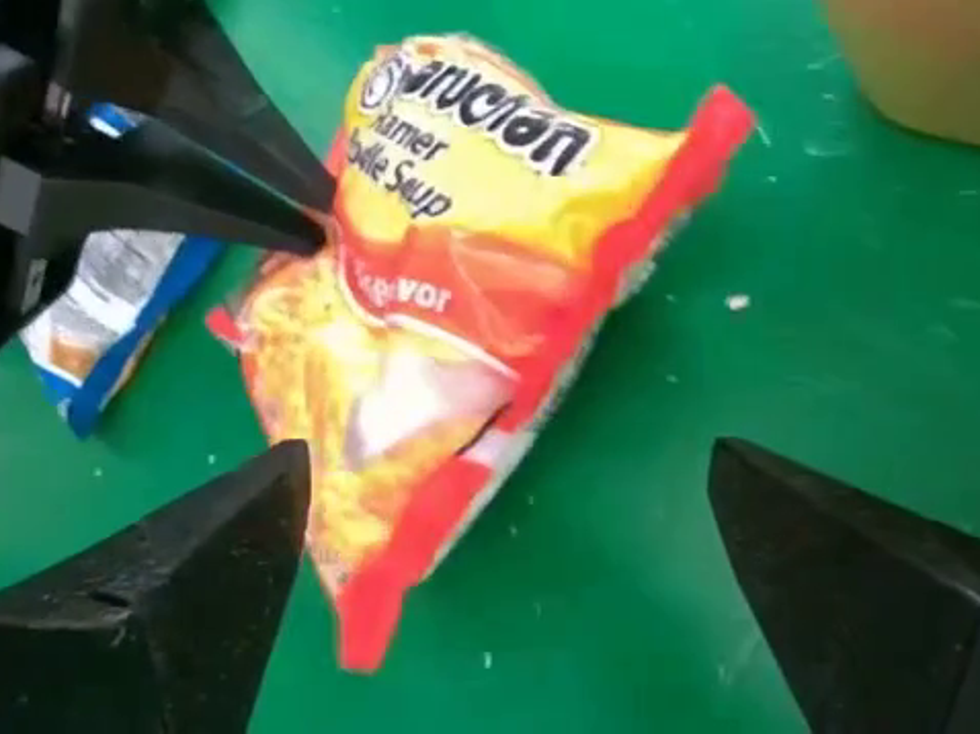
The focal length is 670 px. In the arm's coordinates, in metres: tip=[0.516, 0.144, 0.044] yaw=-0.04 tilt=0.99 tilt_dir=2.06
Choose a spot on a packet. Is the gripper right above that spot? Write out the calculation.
Packet: pixel (411, 337)
Where the gripper would land: (621, 511)
Offset right in the image ≈ -0.029 m
Offset up in the image ≈ 0.035 m
Image right, in the arm's axes = (cos(yaw), sin(yaw)) = (cos(-0.04), sin(-0.04)) = (0.999, -0.040)
Image up, in the arm's axes = (-sin(yaw), cos(yaw)) = (0.040, 0.999)
Move = offset right × image right + offset up × image up = -0.029 × (0.999, -0.040) + 0.035 × (0.040, 0.999) = (-0.028, 0.036) m
New position = tip + move = (0.516, 0.144) + (-0.028, 0.036) = (0.488, 0.180) m
Length of the move = √((-0.028)² + 0.036²) = 0.046 m
Lined up (within 0.02 m)? 0.046 ≥ 0.02, so no
